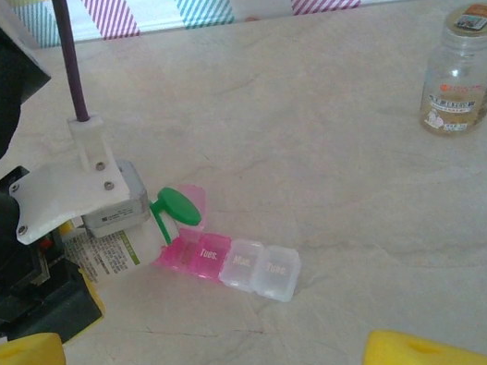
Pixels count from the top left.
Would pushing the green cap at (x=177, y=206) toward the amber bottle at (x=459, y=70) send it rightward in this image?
yes
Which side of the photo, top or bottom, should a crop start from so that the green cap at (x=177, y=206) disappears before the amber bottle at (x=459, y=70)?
bottom
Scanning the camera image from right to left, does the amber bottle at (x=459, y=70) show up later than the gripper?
no
